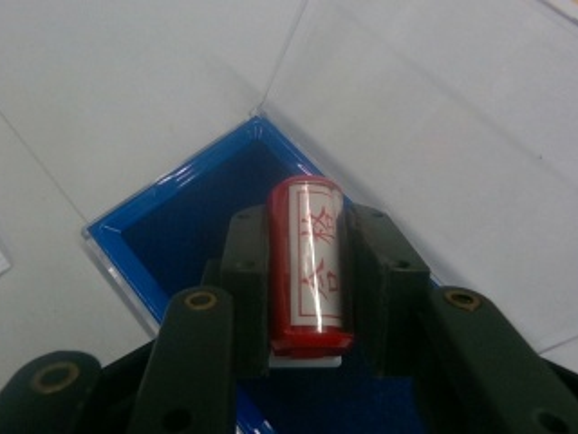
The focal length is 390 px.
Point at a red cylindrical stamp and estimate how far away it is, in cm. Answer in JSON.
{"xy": [311, 333], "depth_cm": 8.4}
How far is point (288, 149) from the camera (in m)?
0.16
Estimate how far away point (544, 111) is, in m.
0.20
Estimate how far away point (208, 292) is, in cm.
7.3
